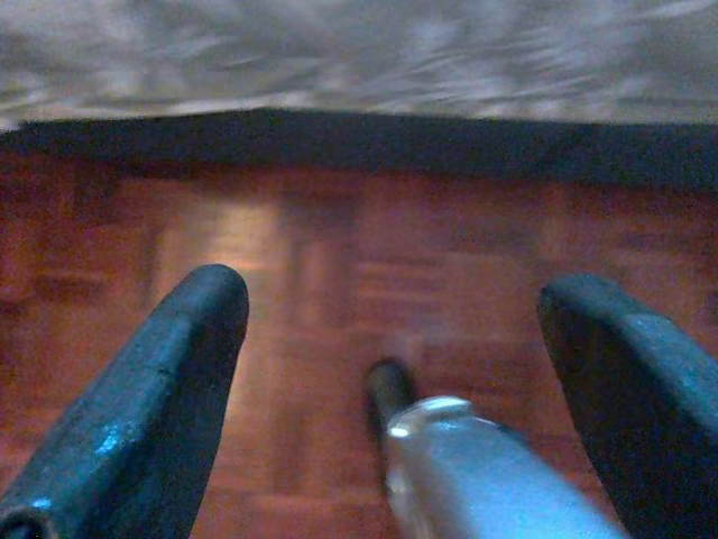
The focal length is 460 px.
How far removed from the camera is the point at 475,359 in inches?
25.86

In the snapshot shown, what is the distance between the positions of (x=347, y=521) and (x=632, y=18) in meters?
0.659

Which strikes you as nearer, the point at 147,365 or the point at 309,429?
the point at 147,365

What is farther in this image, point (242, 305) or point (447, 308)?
point (447, 308)

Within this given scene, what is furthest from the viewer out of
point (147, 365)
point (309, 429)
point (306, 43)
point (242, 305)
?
point (309, 429)

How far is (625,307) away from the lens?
0.254 ft

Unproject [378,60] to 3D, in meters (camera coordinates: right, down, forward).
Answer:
(0.013, -0.162, 0.344)

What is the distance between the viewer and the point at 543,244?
26.13 inches

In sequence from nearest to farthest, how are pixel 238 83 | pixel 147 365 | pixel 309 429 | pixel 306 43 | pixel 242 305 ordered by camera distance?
pixel 147 365
pixel 242 305
pixel 306 43
pixel 238 83
pixel 309 429

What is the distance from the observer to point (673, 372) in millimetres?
63

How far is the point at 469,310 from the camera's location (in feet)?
2.163

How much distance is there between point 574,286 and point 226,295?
0.233 feet

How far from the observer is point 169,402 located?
0.061 metres

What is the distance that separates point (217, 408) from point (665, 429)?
2.83 inches

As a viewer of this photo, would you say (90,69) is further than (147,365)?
Yes

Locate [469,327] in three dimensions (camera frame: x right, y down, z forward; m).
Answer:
(0.158, 0.083, 0.659)

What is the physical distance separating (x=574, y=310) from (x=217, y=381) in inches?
2.71

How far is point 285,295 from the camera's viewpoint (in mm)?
669

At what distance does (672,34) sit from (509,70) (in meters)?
0.106

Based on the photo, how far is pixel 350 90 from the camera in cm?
38.8

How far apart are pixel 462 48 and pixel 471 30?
0.019 metres

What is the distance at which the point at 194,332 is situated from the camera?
72 mm

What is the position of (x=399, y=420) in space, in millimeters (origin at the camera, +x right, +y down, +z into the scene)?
(29, 112, 336)
